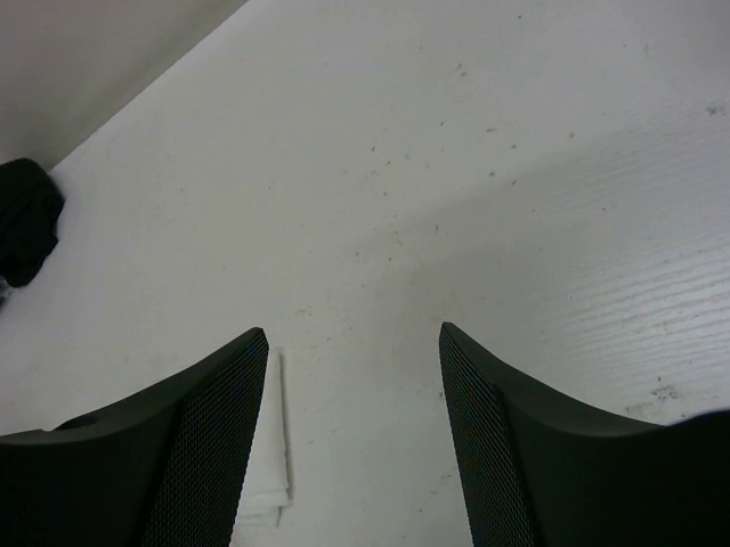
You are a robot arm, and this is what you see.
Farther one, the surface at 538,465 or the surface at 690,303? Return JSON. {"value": "surface at 690,303"}
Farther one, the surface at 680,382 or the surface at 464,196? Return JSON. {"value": "surface at 464,196"}
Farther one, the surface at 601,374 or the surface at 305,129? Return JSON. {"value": "surface at 305,129"}
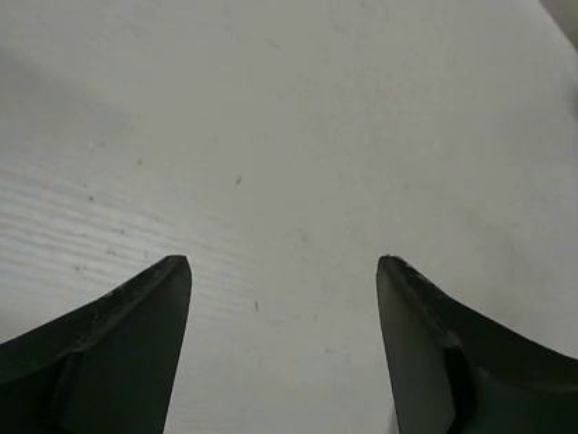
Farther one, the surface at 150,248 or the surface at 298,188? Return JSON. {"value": "surface at 298,188"}
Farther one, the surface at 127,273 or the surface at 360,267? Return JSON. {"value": "surface at 360,267"}
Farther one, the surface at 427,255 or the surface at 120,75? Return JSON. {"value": "surface at 427,255"}
